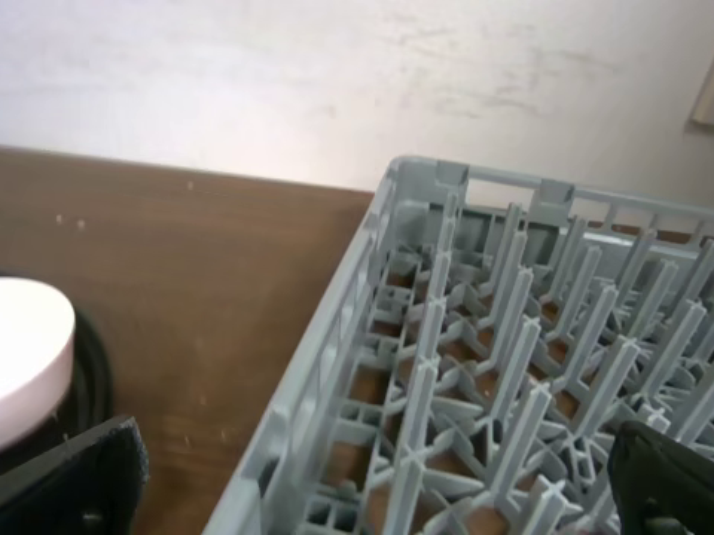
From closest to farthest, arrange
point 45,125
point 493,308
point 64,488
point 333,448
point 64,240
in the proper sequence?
point 64,488 → point 333,448 → point 493,308 → point 64,240 → point 45,125

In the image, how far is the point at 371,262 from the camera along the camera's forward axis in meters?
0.34

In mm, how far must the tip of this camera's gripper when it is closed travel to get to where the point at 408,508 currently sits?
117

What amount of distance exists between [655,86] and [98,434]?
2.088 ft

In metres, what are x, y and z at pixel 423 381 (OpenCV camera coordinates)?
(0.032, 0.055, 0.231)

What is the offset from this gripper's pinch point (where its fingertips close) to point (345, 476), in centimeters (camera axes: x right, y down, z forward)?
(-0.9, 8.4, 17.8)

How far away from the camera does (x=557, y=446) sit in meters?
0.28

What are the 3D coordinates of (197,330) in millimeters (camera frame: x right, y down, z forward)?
(-122, 49, 375)

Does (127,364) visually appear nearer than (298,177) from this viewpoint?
Yes

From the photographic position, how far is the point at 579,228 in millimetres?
438

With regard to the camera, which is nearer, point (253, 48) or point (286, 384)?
point (286, 384)

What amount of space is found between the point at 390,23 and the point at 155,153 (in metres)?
0.33

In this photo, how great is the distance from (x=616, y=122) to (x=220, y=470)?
1.824 ft

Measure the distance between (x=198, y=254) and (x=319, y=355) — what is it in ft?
0.92

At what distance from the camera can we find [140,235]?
48.5cm

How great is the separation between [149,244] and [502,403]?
1.170 feet

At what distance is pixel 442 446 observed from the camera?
0.922 ft

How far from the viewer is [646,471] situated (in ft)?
0.27

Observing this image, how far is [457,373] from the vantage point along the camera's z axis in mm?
328

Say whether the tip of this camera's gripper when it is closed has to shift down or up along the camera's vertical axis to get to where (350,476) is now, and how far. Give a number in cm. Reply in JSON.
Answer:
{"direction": "down", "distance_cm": 8.4}

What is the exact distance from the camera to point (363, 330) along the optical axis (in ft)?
1.15

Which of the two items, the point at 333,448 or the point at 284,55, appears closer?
the point at 333,448

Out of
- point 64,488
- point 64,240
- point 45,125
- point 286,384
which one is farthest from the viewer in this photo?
point 45,125

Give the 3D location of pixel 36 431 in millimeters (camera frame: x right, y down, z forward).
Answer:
(-181, 93, 277)

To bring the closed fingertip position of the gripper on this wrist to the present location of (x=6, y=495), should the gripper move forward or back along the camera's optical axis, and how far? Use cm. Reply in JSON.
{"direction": "back", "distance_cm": 3.1}

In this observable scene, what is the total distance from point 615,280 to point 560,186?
10.1 centimetres

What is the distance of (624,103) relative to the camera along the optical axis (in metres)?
0.55
